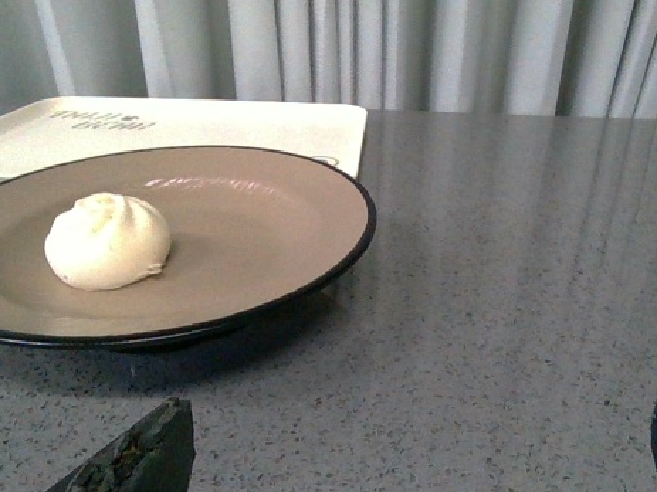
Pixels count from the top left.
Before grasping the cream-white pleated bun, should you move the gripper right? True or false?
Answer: False
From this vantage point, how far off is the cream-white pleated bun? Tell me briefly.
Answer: 26.2 centimeters or so.
